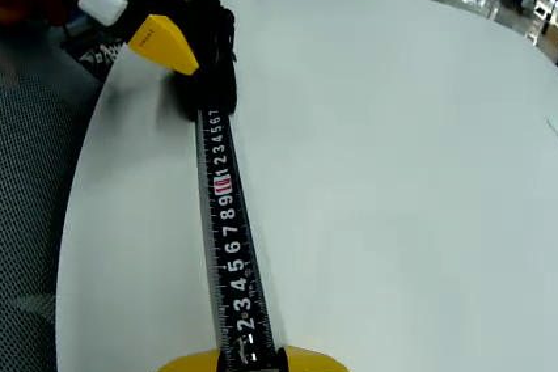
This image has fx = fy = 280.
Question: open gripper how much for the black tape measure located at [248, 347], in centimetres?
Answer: roughly 2 cm

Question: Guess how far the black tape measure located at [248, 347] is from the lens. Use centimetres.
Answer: Roughly 11 cm.

